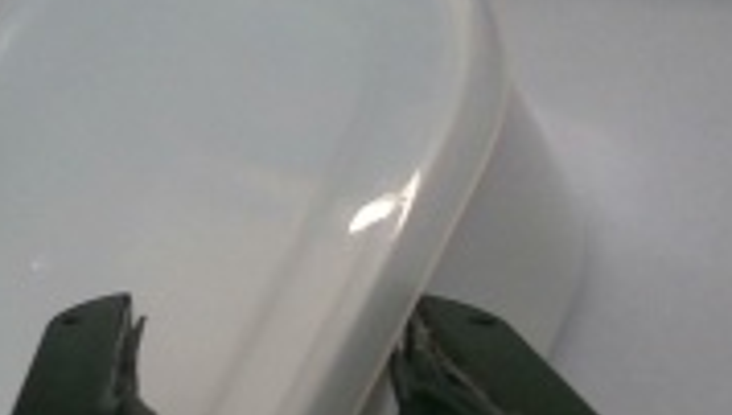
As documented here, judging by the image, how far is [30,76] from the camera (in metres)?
0.15

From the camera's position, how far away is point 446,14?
113mm

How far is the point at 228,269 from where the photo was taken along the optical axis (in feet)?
0.37

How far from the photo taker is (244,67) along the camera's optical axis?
0.13 metres

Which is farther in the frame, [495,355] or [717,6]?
[717,6]

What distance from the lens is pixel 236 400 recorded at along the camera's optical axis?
0.10 meters

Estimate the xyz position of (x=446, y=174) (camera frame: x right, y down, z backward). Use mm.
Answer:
(9, -3, -106)

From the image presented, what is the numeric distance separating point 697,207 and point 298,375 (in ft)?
0.28

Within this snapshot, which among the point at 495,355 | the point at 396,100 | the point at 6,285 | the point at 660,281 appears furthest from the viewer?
the point at 660,281

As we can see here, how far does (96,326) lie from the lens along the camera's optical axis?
0.09 meters

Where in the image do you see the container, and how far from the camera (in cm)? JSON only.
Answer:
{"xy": [187, 240], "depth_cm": 11.9}

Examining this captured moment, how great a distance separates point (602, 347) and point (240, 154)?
7.1cm

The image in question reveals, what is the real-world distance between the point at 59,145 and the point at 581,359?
93 mm

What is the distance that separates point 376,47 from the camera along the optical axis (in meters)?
0.12

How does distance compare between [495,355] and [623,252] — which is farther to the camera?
[623,252]

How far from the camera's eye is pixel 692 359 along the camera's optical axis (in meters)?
0.15

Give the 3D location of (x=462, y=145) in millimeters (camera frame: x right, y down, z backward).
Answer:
(10, -7, -107)

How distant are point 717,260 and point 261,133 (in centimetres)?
7.8
